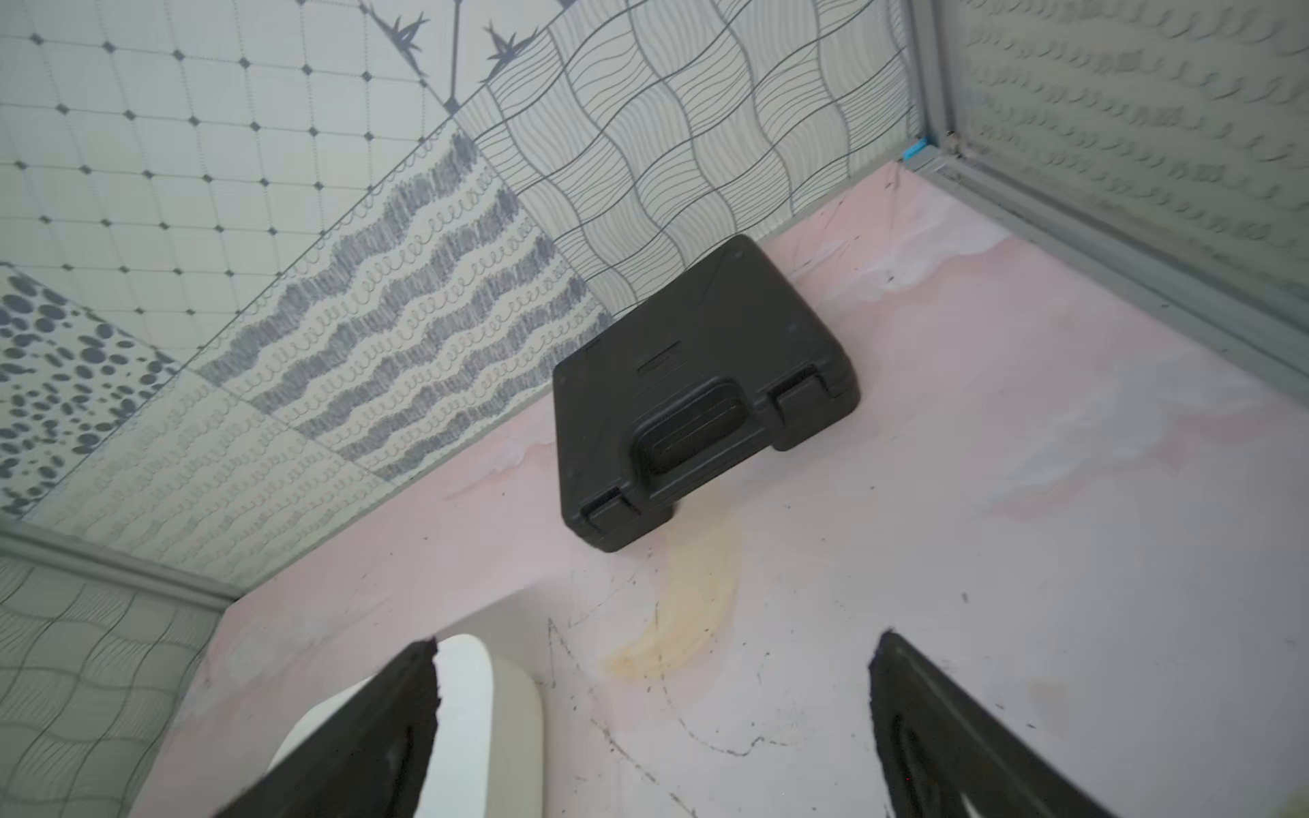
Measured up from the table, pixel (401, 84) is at 30.8 centimetres.
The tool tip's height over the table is 20.9 centimetres.
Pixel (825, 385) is 4.3 centimetres above the table.
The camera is 29.8 centimetres above the table.
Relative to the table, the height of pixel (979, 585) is 0.0 centimetres.
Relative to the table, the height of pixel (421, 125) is 27.7 centimetres.
